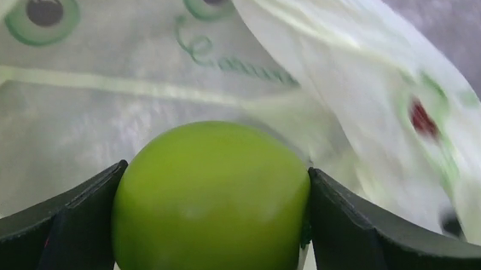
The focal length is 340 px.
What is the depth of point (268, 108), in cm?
26.7
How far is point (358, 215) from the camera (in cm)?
9.0
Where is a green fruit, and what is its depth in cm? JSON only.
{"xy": [211, 199], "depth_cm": 10.6}
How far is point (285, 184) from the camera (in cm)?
11.5
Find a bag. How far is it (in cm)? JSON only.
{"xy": [141, 33], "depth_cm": 24.1}
